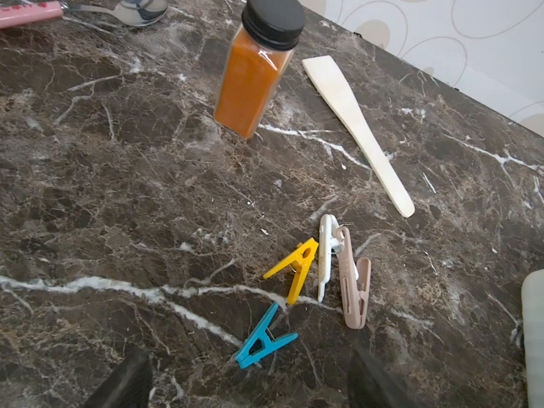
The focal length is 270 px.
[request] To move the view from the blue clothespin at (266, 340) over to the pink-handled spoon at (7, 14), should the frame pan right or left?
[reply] left
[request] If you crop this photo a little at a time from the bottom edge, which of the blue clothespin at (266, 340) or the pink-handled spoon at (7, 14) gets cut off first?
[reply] the blue clothespin
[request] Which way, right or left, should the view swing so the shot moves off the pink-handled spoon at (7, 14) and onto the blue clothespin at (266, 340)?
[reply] right
